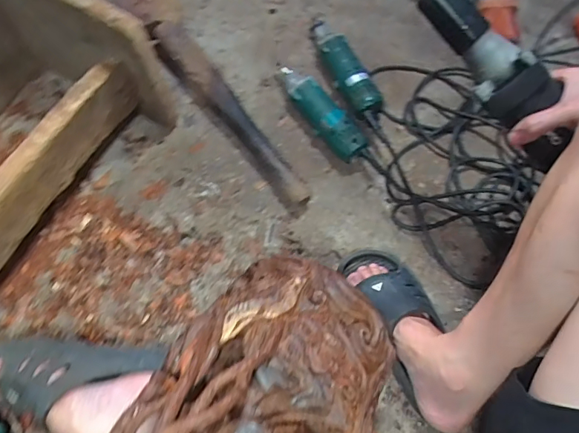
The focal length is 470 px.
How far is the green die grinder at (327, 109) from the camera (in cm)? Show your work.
Edges: (280, 67), (358, 154)
True span: about 18.4 cm
Apparent span = sqrt((358 - 280)^2 + (154 - 67)^2) = 117 px
Depth = focal length * true span / apparent span = 470 * 18.4 / 117 = 73.9 cm
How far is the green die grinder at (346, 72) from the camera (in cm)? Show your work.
Edges: (315, 19), (373, 110)
True span: about 17.8 cm
Apparent span = sqrt((373 - 315)^2 + (110 - 19)^2) = 108 px
Depth = focal length * true span / apparent span = 470 * 17.8 / 108 = 77.5 cm
